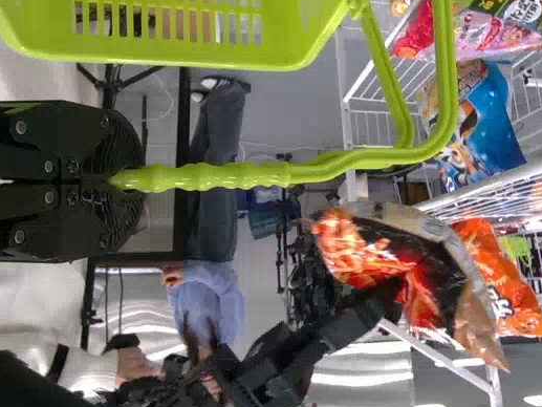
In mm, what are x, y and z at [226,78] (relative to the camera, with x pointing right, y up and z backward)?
(-216, 619, -2009)

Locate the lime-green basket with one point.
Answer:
(169,12)

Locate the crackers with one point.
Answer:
(409, 275)

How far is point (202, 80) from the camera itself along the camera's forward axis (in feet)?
6.673

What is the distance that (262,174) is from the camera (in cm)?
19.1

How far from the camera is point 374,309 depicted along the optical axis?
1.236ft

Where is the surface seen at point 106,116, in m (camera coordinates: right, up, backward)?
(-0.064, 0.034, -0.161)

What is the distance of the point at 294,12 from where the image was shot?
12.81 inches

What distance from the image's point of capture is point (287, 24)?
33.6 centimetres

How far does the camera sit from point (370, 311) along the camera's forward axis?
0.377 m

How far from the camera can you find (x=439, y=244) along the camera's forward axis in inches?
12.59

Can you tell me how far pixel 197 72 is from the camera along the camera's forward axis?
1.998 meters
